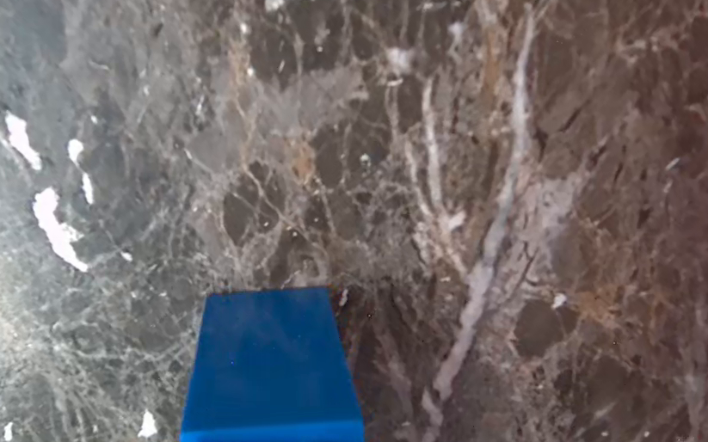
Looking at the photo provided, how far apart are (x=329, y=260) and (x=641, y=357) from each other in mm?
92

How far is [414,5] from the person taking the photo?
13.7cm

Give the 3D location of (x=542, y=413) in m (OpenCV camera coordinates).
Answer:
(0.053, 0.052, 0.174)

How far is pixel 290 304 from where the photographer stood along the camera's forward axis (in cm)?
14.2

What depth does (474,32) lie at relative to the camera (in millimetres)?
141

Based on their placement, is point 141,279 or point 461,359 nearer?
point 141,279

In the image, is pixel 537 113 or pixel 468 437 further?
pixel 468 437

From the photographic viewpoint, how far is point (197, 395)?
0.346 ft

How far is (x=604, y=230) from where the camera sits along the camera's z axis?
160 millimetres

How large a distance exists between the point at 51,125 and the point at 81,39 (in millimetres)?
20

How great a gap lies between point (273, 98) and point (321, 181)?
2.2 cm

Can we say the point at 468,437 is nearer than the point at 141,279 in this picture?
No

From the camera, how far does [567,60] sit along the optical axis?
5.76 inches

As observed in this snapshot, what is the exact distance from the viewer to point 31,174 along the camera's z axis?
131 mm

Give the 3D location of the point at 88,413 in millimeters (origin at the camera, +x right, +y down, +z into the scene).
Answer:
(-76, 51, 151)

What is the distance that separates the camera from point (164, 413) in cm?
15.5

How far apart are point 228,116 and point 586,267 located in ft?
0.326

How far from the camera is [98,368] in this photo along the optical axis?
148mm

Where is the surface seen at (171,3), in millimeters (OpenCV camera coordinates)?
(-41, -44, 127)

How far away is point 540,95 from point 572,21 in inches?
0.62

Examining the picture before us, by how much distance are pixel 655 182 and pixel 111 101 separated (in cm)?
13.4
